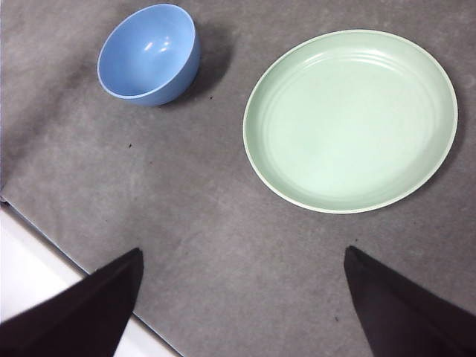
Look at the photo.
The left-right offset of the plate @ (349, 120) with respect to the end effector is 0.109 m right.
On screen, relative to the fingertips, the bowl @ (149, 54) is higher.
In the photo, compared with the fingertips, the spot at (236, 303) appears lower.
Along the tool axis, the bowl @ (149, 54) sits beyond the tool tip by 0.388 m.
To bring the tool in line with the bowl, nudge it left.
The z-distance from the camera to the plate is 0.348 m.
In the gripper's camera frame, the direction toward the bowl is up.
